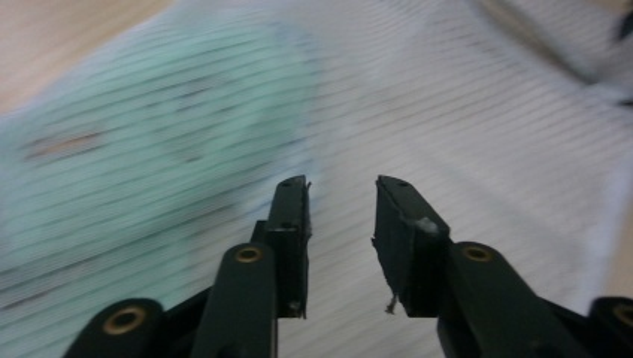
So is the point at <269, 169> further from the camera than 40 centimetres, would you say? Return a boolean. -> False
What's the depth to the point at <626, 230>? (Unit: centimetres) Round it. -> 17 centimetres.
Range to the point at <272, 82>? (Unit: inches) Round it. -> 8 inches.
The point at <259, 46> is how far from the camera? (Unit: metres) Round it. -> 0.21 metres.
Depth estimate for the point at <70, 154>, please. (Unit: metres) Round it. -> 0.16 metres.
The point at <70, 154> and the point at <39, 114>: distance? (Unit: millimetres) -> 33 millimetres.
